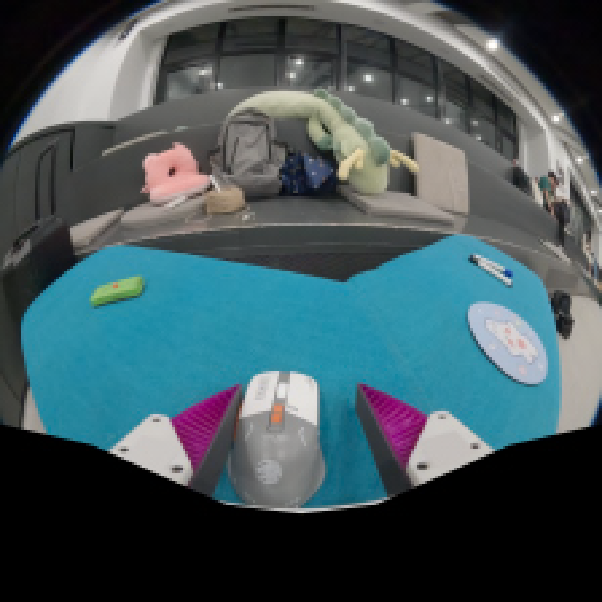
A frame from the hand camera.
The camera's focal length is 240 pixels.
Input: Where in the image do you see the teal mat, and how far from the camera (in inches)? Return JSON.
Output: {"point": [296, 323], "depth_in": 11}
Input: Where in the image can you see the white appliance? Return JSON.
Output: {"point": null}
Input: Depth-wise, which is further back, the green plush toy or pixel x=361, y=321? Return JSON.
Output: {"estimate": "green plush toy"}
